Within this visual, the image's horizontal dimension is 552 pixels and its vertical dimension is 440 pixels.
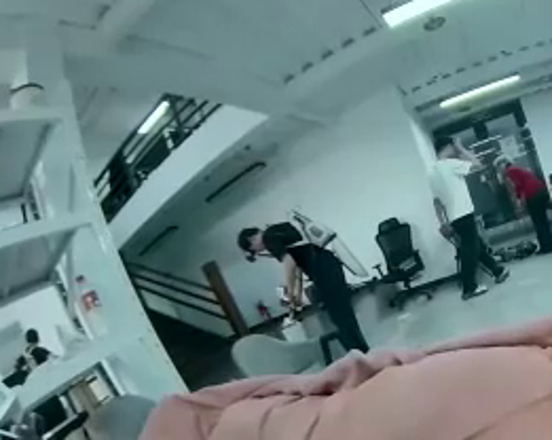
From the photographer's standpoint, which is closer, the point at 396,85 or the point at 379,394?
the point at 379,394

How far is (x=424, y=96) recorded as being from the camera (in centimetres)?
457.6

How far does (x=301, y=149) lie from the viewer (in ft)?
15.78

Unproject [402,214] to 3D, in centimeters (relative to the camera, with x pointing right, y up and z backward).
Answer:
(162.2, 13.2, -409.9)

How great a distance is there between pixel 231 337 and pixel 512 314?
3.91 m

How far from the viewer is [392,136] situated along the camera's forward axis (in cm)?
420.8

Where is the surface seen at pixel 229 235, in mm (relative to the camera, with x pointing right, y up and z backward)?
(-718, -233, -5362)

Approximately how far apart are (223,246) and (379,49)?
3553 mm

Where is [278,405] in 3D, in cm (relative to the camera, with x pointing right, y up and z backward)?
(-0.9, -16.9, -27.7)

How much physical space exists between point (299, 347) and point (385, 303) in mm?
3003

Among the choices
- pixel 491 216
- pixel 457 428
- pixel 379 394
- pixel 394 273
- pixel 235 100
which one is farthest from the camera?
pixel 491 216

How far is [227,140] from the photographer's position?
13.915 ft

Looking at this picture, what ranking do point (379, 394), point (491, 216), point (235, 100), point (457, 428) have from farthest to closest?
point (491, 216) > point (235, 100) > point (379, 394) > point (457, 428)

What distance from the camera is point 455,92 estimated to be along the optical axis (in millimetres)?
4332

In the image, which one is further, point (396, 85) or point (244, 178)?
point (244, 178)

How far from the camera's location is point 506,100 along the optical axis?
4.41 meters

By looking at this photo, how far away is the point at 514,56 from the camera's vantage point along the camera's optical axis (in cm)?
383.3

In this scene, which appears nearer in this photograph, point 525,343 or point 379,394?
point 525,343

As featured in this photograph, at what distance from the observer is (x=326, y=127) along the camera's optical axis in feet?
15.22

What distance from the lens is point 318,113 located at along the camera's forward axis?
4.32 meters

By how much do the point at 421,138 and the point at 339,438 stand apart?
188.62 inches

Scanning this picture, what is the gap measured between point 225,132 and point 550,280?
4001 mm

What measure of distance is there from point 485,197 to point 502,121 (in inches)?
51.68
